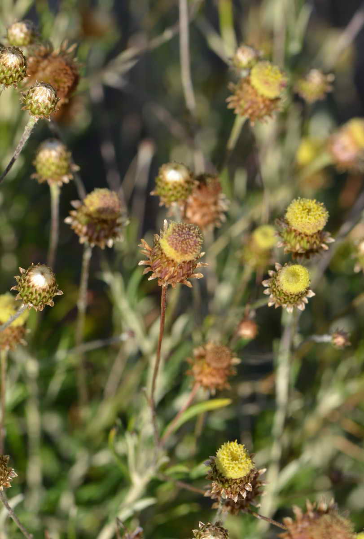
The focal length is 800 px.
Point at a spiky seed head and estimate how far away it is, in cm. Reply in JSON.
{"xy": [37, 286], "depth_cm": 15.0}
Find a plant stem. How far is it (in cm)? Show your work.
Location: (81, 324)
Edges: (80, 405), (85, 243)
Apparent span = √((85 − 80)² + (405 − 243)²) = 162 px
Physical span ≈ 3.7 cm
Distance from the camera = focal length × physical span ÷ apparent span = 800 × 3.7 ÷ 162 = 18.3 cm
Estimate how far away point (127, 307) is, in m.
0.196
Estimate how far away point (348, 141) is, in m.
0.225
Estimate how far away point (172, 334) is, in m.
0.201
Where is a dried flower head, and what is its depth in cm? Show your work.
Location: (174, 254)
Edges: (158, 283), (193, 224)
Apparent span = √((193 − 158)² + (283 − 224)²) = 69 px
Physical span ≈ 1.3 cm
Distance from the camera = focal length × physical span ÷ apparent span = 800 × 1.3 ÷ 69 = 15.1 cm
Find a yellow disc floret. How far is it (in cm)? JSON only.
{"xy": [307, 215], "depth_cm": 15.9}
